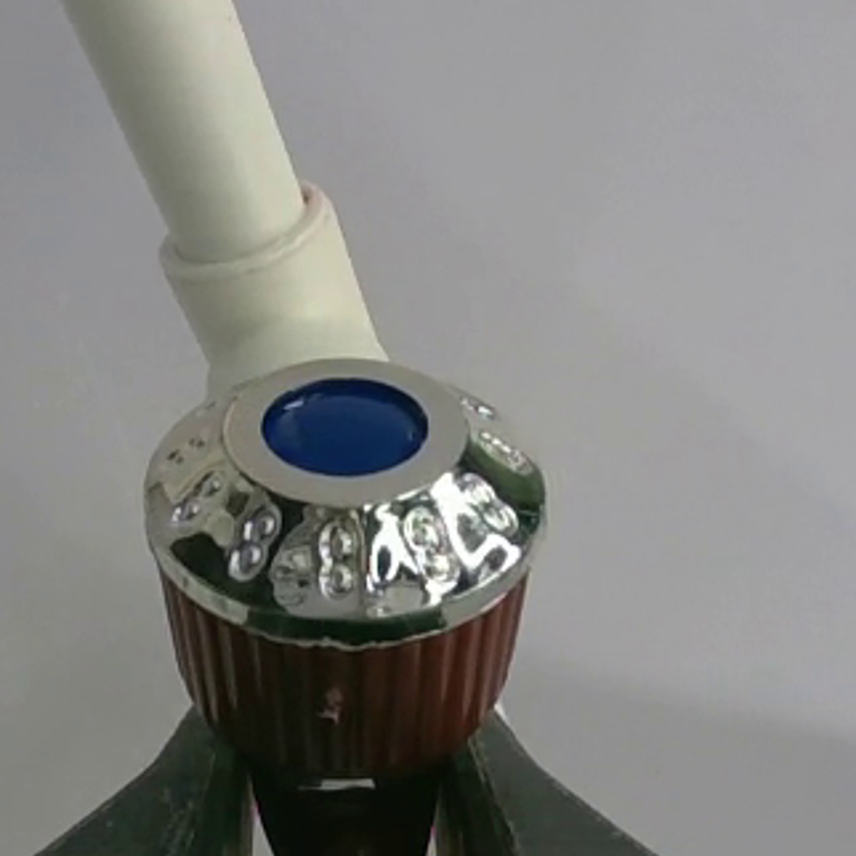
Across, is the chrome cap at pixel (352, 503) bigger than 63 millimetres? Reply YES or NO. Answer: NO
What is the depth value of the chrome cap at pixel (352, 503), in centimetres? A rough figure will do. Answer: approx. 10 centimetres
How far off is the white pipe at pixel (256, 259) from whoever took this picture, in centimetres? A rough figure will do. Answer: approx. 17 centimetres
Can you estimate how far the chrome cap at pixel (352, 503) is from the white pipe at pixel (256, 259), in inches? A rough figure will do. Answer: approx. 3 inches
